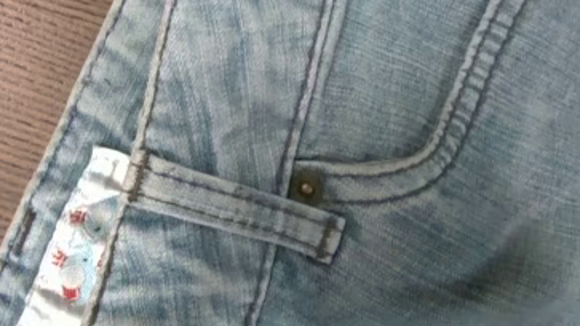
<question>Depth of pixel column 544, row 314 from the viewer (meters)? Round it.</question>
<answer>The distance between the lens and pixel column 544, row 314 is 0.16 m.</answer>
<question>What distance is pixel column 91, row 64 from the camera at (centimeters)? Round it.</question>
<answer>Looking through the camera, pixel column 91, row 64 is about 14 cm away.</answer>
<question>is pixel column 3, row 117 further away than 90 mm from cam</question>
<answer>yes</answer>
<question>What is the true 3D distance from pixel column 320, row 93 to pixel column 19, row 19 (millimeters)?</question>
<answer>Straight-line distance, pixel column 320, row 93 to pixel column 19, row 19: 82 mm.</answer>
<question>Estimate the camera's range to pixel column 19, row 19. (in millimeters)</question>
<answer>In camera coordinates, pixel column 19, row 19 has a depth of 134 mm.</answer>
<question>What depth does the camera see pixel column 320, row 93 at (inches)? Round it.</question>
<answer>The range from the camera to pixel column 320, row 93 is 6 in.</answer>
